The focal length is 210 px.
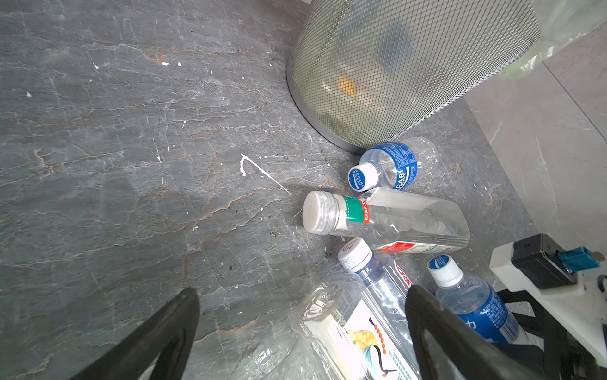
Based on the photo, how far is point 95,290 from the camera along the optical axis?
0.467ft

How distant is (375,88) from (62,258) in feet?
0.970

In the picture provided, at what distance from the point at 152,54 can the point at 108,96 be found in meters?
0.069

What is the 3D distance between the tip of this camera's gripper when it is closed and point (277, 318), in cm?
11.4

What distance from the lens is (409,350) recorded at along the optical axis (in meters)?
0.177

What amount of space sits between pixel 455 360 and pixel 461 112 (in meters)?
0.762

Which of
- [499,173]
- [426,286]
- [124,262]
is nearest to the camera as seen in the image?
[124,262]

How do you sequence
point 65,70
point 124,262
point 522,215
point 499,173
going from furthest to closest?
point 499,173, point 522,215, point 65,70, point 124,262

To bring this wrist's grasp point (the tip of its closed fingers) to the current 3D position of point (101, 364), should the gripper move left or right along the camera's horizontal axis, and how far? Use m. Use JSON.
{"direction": "left", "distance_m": 0.053}

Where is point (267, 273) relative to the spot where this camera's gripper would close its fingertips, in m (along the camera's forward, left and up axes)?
(0.103, 0.033, -0.030)

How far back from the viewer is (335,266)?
23.4 centimetres

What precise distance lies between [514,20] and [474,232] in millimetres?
354

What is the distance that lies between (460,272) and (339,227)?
16.9 cm

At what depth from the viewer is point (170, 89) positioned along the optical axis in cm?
22.6

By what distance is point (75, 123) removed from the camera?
0.573 ft

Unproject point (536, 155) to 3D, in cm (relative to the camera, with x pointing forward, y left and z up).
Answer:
(60.3, -66.3, 6.4)

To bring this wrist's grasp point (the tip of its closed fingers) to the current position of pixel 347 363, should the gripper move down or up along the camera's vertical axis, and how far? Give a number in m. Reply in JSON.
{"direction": "down", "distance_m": 0.065}

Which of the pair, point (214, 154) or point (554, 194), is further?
point (554, 194)

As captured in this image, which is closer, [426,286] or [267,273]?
[267,273]

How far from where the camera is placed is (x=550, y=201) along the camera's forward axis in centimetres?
57.6

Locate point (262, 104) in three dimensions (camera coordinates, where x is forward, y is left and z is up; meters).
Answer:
(0.278, 0.054, 0.093)

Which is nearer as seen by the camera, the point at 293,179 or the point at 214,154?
the point at 214,154

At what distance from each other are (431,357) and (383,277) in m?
0.118

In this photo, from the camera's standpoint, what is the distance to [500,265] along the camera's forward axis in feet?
0.649

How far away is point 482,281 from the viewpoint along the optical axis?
250 millimetres

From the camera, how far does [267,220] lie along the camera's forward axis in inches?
8.57

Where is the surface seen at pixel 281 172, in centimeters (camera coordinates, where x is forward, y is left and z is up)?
(24.9, 2.5, 0.8)
